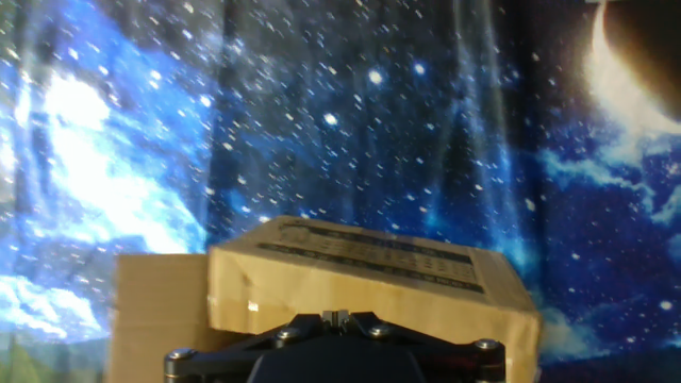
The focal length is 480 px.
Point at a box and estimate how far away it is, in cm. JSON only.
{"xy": [303, 265], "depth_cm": 30.1}
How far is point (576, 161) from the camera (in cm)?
39.5
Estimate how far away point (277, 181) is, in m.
0.433
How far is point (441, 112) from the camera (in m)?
0.403
